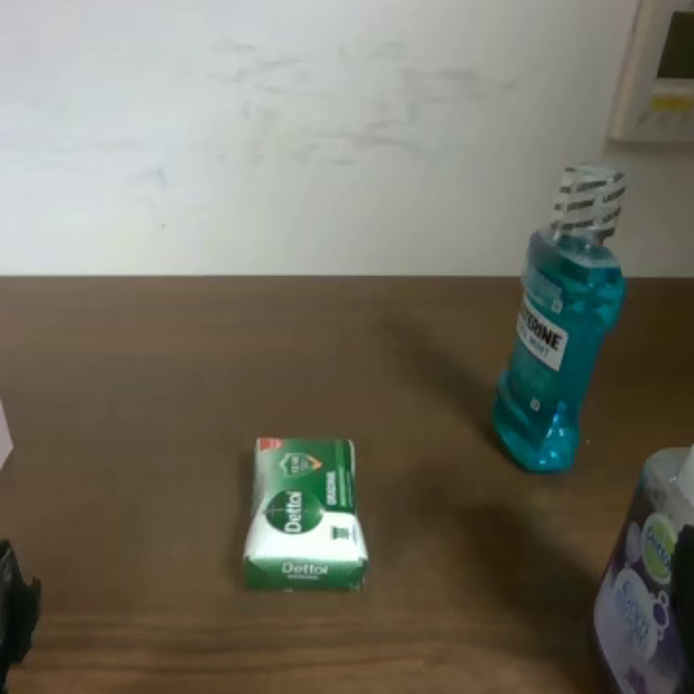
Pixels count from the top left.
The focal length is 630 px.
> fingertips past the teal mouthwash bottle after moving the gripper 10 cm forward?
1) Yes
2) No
2
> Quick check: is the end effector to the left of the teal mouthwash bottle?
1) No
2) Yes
2
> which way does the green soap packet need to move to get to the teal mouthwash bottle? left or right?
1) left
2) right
2
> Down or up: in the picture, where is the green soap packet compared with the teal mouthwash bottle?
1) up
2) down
2
